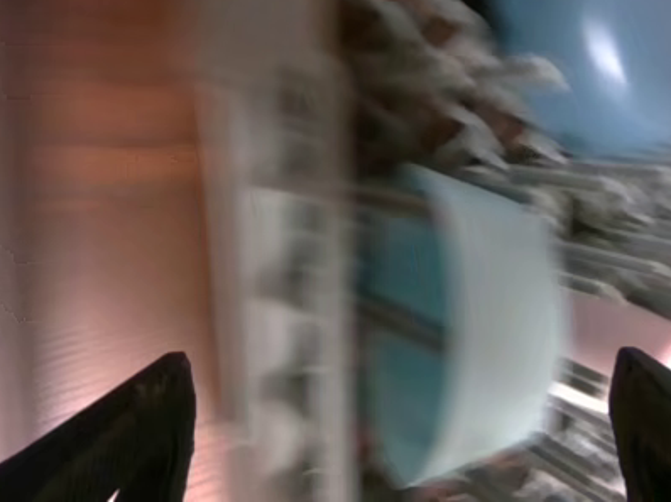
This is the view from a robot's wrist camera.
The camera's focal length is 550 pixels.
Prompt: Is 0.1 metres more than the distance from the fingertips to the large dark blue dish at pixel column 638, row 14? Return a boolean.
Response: False

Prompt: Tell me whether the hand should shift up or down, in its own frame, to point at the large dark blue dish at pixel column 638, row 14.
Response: Up

